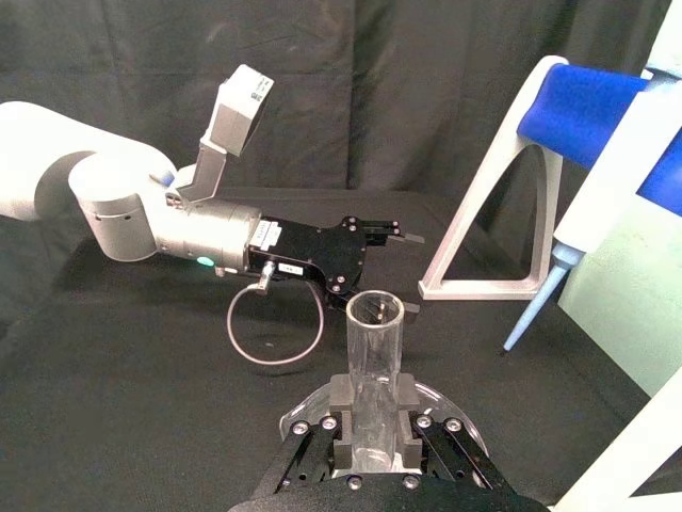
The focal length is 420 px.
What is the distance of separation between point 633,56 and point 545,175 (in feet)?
1.416

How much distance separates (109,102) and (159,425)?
0.567 m

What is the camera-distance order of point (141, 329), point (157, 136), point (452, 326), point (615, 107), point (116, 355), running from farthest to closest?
point (157, 136) > point (452, 326) > point (141, 329) > point (116, 355) > point (615, 107)

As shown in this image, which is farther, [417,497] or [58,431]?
[58,431]

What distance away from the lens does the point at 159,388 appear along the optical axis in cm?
35.6

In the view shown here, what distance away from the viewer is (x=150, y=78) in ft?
2.172

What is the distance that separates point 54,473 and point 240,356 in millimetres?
160

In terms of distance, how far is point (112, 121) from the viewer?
690 mm

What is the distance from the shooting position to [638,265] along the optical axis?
0.741m

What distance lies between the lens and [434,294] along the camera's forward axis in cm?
50.9

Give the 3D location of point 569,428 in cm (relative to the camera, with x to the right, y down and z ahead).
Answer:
(20.1, 15.1, 36.5)

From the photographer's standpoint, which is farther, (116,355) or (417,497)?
(116,355)

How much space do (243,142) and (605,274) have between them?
80.8 centimetres

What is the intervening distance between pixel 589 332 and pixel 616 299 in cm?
10.3

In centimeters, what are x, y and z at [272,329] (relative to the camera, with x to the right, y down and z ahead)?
(-7.0, 7.4, 43.3)

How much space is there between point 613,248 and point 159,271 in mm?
794

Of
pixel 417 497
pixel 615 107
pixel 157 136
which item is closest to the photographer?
pixel 417 497

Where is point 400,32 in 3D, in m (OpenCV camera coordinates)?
(0.098, -0.366, 0.680)

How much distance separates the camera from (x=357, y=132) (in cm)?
75.8

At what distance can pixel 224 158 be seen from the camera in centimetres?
28.2

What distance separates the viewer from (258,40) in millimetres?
652

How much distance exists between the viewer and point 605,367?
435 millimetres
